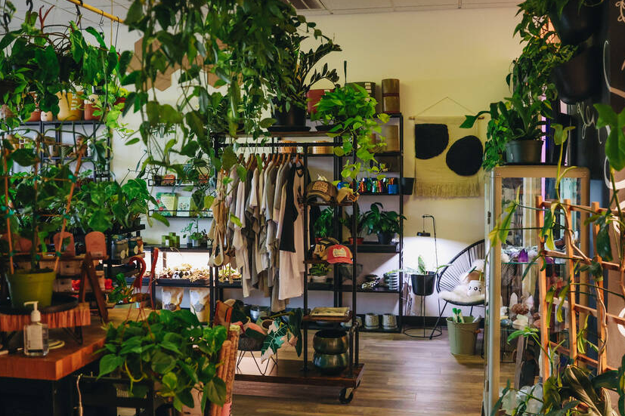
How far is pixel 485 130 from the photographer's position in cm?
604

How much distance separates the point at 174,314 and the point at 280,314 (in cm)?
207

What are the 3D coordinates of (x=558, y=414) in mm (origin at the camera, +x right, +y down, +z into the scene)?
(769, 646, 1868)

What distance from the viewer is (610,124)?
1726mm

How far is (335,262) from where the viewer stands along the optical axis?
164 inches

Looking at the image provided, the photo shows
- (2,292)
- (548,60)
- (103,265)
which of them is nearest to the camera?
(2,292)

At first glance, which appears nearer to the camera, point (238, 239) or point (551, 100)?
point (551, 100)

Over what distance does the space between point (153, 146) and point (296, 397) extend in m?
3.33

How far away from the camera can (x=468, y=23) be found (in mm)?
5953

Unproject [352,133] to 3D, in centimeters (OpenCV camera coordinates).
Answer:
(28, -52, 407)

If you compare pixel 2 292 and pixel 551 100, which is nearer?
pixel 2 292

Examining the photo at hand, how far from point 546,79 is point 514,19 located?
3463 millimetres

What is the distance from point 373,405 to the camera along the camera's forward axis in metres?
4.07

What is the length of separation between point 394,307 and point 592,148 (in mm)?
3776

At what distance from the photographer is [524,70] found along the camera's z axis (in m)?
2.91

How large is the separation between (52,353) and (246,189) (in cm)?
255

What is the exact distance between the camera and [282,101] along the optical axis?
3722 millimetres

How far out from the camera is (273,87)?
2255 mm

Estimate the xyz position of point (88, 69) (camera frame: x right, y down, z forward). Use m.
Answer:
(-1.17, -0.73, 3.07)

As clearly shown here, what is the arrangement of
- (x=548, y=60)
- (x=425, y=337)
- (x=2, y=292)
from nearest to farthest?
(x=2, y=292) < (x=548, y=60) < (x=425, y=337)

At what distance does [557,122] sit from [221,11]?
7.73ft

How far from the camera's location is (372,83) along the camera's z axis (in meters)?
5.97

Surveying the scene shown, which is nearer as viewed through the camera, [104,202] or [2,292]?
[2,292]
